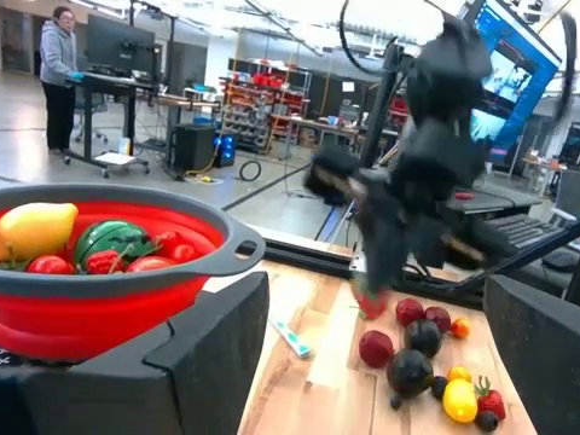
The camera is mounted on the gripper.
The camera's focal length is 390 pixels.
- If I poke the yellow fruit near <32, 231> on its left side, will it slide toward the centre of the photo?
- yes
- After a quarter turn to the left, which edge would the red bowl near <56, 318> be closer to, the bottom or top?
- bottom
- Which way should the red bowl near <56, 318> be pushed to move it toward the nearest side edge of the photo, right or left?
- left
